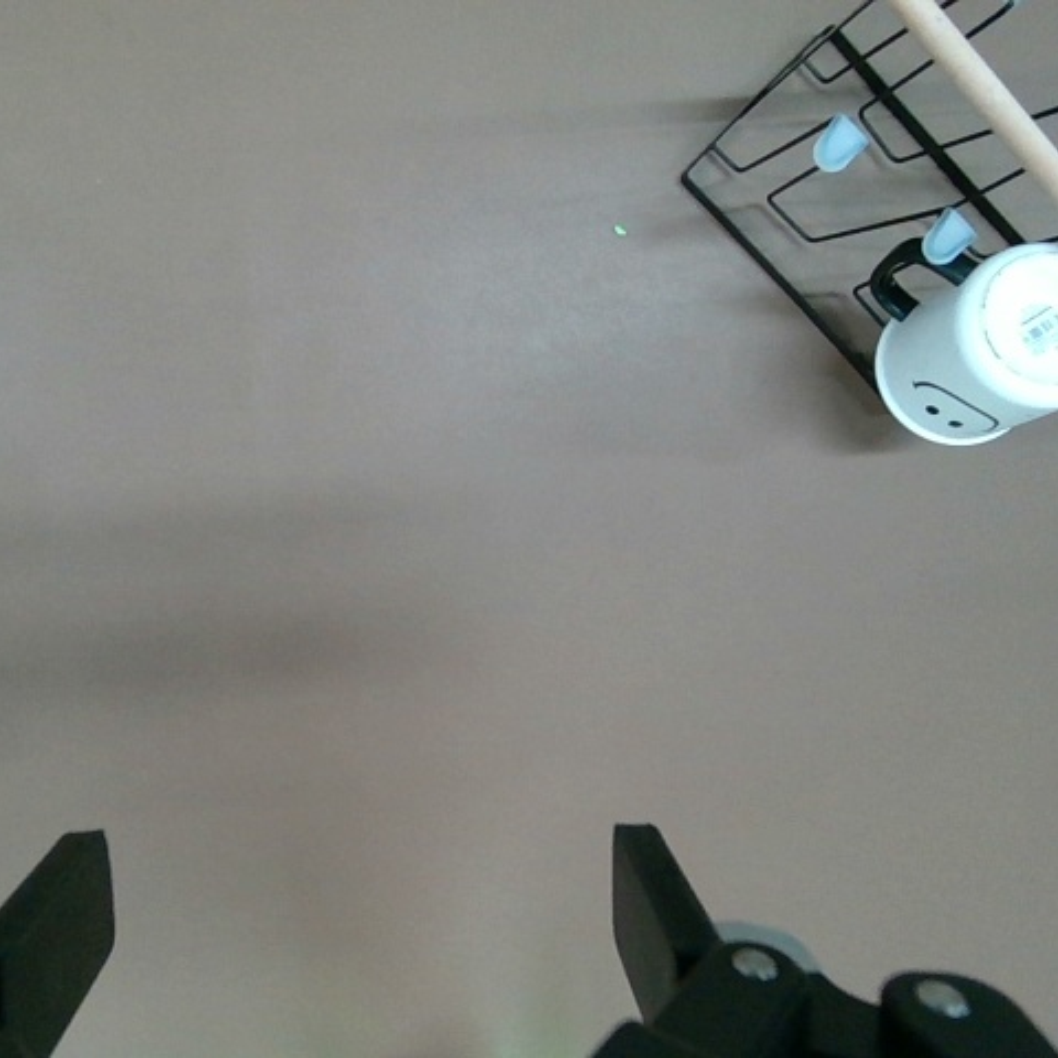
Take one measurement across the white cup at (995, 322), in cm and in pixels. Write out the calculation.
Physical span ≈ 10.1 cm
Edges: (995, 256), (995, 437)
Span in the image = 437 - 256 = 181 px
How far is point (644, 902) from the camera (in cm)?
12.5
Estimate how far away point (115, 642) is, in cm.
62.6
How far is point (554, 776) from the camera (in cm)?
63.9
